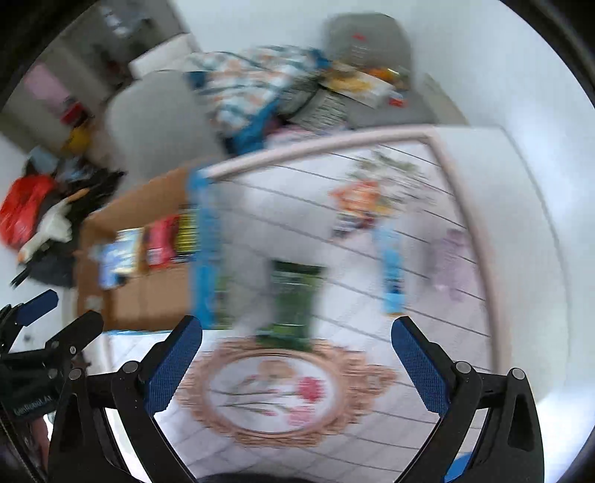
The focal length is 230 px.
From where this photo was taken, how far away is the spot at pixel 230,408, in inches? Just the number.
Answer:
12.3
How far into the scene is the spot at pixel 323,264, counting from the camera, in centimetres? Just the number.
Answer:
35.2
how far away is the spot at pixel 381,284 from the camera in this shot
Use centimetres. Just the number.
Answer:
32.9
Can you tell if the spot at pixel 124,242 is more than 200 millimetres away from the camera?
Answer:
yes
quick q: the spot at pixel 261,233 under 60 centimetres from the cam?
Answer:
yes
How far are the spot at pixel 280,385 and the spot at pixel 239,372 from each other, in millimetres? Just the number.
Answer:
70
